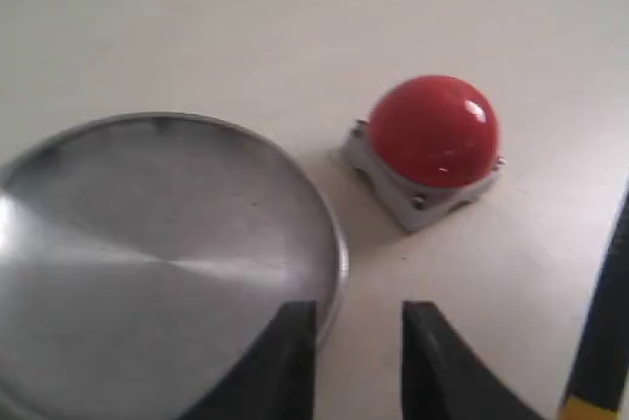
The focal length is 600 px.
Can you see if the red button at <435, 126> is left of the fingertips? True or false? false
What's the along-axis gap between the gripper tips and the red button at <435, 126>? approx. 25.9 cm
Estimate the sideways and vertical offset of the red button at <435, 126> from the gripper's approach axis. right by 4.6 cm, down by 2.5 cm
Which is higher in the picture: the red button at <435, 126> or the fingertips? the red button at <435, 126>
